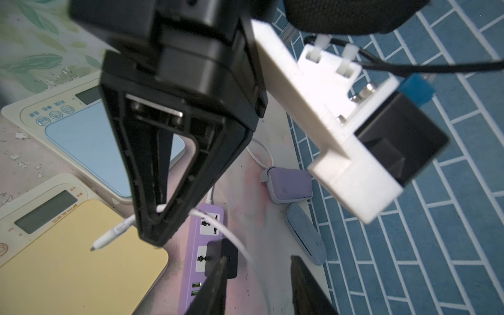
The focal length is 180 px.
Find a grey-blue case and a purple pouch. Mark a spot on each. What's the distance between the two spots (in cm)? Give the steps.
Grey-blue case: pixel (305, 236), depth ≈ 43.8 cm
Purple pouch: pixel (289, 185), depth ≈ 45.5 cm
Difference in the image plane ≈ 12.2 cm
Depth difference = 45.5 - 43.8 = 1.7 cm
Straight-line distance = √(difference in the image plane² + depth difference²) = √(12.2² + 1.7²) = 12.3 cm
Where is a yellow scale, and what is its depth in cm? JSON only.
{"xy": [68, 258], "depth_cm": 19.3}
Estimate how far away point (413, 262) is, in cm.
35.6
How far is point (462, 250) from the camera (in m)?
0.308
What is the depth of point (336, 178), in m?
0.082
